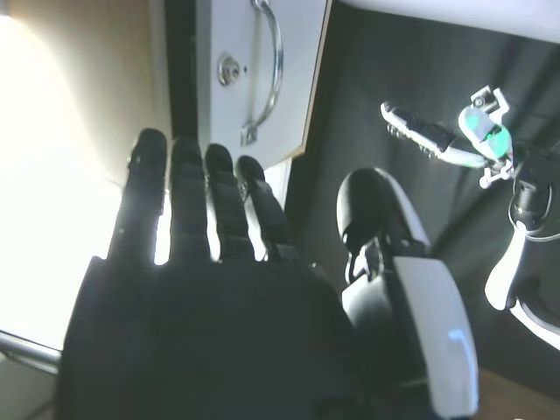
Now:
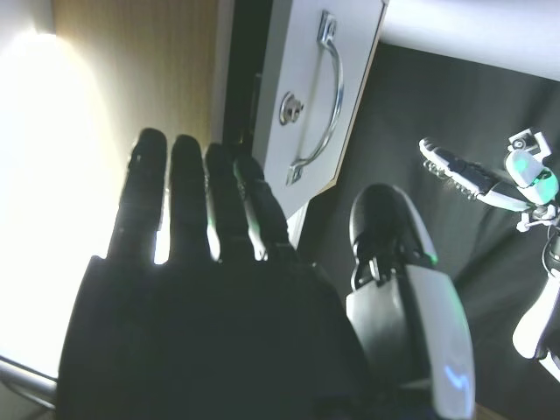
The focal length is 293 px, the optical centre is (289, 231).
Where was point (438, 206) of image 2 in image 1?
[416, 170]
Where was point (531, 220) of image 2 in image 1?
[491, 174]
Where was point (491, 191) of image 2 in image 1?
[449, 147]
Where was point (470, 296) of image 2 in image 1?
[452, 257]
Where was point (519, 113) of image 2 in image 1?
[488, 70]
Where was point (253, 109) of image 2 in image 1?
[192, 71]
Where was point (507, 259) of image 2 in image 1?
[484, 217]
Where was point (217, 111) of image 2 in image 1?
[160, 76]
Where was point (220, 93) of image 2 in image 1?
[160, 58]
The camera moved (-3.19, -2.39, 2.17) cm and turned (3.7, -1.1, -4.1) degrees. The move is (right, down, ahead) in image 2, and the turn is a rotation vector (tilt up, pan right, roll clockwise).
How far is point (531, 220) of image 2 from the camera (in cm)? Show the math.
Match in image 1: (491, 174)
Lens distortion: too large to triangulate
Estimated depth ≈ 45.8 cm
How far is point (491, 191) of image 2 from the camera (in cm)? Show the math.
Match in image 1: (449, 147)
Lens distortion: small
With the camera's turn undone = (449, 147) rotated by (-3.7, 1.1, 4.1) degrees = (459, 178)
Shift in x = 459 - 491 = -32 px
Pixels from centre = 459 - 289 = 170 px
Depth = (focal length × move right - pixels from centre × move ahead) / shift = (293 × (-3.19) - 170 × 2.17) / (-32) = (-934.67 - 368.9) / (-32) = -1303.57 / (-32) = 40.7 cm
